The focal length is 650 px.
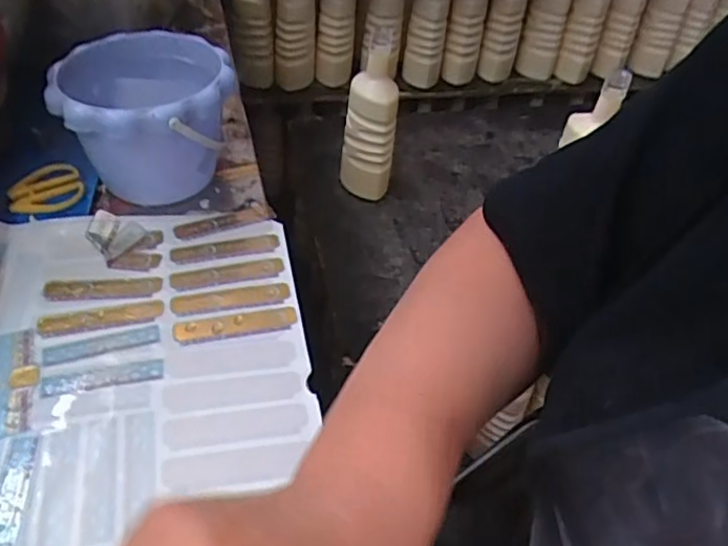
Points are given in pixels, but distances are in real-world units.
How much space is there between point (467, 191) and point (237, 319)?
28.63 inches

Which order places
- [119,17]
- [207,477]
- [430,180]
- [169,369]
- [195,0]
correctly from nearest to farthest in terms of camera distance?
[207,477], [169,369], [119,17], [195,0], [430,180]

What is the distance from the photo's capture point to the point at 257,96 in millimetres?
1357

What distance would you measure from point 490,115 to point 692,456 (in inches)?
49.36

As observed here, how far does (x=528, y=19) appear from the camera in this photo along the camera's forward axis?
1457 mm

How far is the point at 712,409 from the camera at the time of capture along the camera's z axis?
0.716ft

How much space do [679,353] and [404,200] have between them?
868 mm

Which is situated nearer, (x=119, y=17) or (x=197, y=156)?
(x=197, y=156)

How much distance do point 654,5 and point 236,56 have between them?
3.034ft

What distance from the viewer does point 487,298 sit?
12.70 inches

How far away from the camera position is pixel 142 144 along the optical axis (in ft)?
1.67

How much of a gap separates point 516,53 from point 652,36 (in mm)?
299

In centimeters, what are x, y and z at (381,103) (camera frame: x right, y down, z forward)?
(2.4, -24.4, 93.0)

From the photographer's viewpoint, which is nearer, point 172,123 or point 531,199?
point 531,199

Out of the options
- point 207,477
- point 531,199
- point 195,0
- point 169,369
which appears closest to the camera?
point 531,199

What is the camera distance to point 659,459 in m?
0.23

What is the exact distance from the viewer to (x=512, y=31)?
1.46 metres

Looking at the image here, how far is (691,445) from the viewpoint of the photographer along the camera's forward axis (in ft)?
0.73

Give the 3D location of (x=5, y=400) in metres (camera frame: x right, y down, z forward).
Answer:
(-0.244, 0.087, 0.429)

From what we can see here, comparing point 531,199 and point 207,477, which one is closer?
point 531,199

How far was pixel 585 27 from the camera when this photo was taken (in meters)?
1.42

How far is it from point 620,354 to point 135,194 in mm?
460

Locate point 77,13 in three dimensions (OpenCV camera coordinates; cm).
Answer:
(-29.5, -26.8, 65.0)
